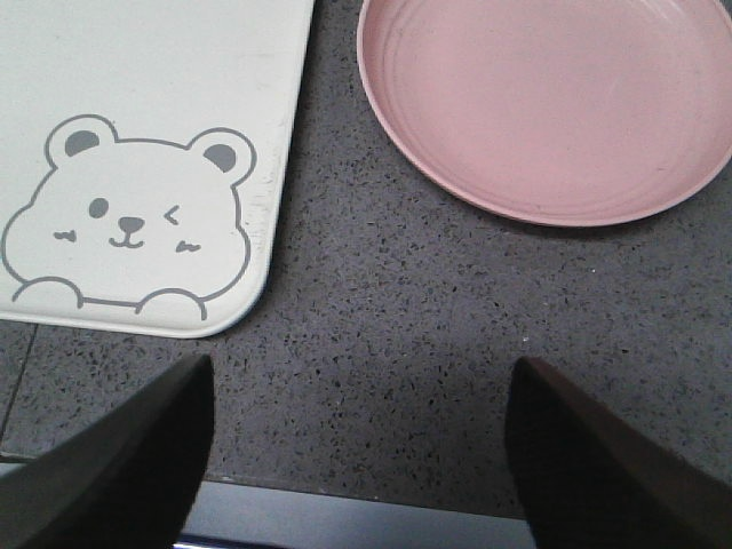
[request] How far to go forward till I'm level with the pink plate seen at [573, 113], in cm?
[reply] 20.9
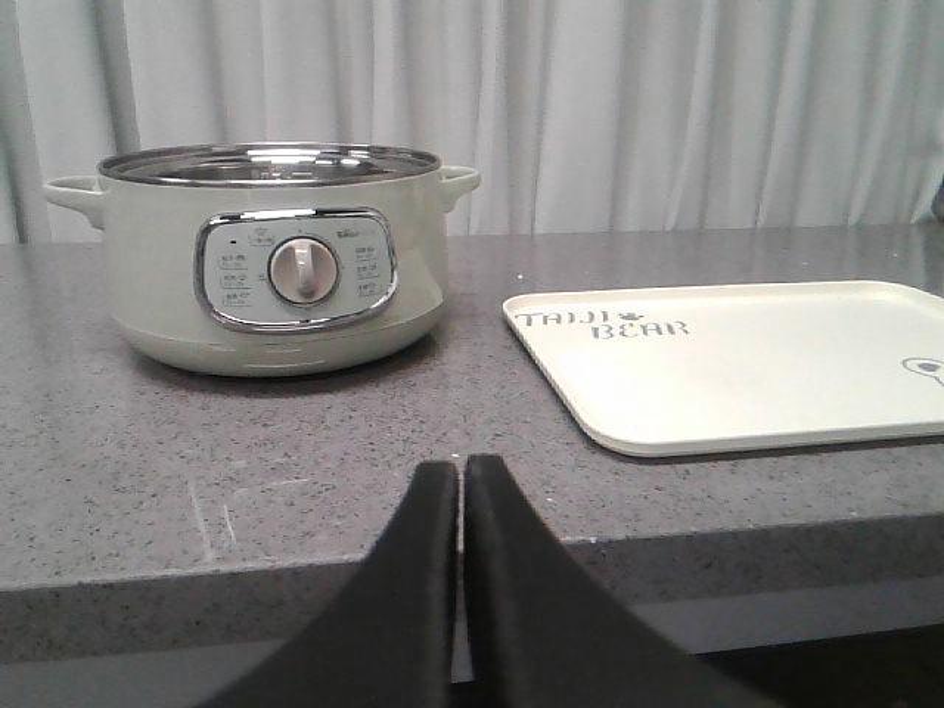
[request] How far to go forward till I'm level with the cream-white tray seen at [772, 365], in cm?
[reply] 35.8
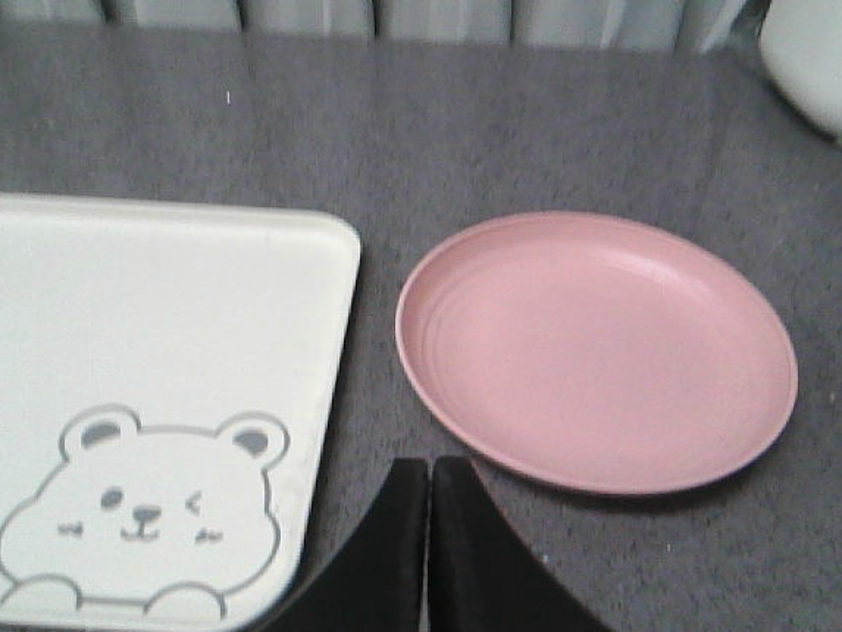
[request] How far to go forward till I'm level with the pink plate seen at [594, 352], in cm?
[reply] 26.2
